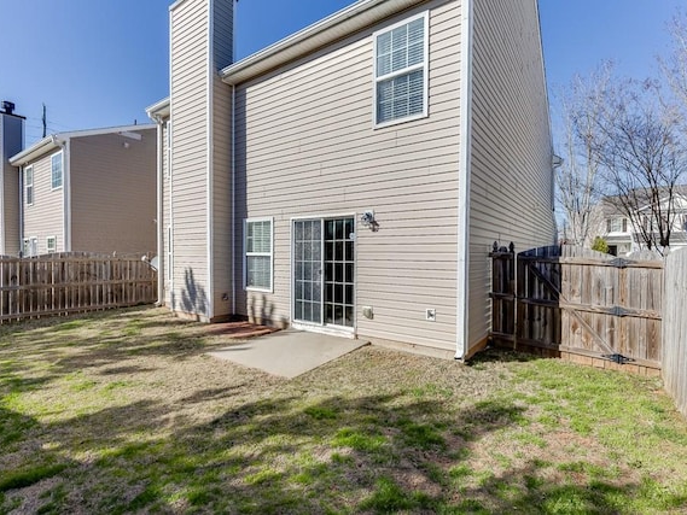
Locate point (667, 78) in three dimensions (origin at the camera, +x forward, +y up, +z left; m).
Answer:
(14.32, 6.66, -12.07)

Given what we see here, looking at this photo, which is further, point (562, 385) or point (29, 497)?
point (562, 385)

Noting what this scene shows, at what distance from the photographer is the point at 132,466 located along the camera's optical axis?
2.85 m

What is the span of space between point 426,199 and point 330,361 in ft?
9.10

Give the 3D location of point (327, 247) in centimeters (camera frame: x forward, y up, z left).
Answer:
(686, 17, 28)

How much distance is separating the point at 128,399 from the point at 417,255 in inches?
164

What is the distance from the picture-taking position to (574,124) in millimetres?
18406

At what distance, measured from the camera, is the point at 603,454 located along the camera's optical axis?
10.0 ft

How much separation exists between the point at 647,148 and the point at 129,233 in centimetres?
1911

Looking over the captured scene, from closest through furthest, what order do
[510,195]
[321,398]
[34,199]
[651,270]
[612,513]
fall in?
1. [612,513]
2. [321,398]
3. [651,270]
4. [510,195]
5. [34,199]

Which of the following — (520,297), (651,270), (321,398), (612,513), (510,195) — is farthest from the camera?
(510,195)

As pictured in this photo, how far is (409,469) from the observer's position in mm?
2805

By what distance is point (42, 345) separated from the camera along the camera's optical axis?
649 centimetres

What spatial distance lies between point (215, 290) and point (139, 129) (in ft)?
33.2

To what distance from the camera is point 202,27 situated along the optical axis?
8403mm

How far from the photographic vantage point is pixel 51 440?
3.26 meters

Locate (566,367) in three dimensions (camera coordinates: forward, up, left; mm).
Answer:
(5332, -1530, -3111)

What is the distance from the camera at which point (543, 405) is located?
13.2ft

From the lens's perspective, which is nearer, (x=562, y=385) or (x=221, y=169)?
(x=562, y=385)

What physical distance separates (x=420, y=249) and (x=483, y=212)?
4.19 feet

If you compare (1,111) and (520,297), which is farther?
(1,111)

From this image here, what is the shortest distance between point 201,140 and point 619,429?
8610 mm

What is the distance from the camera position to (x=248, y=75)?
8087 mm
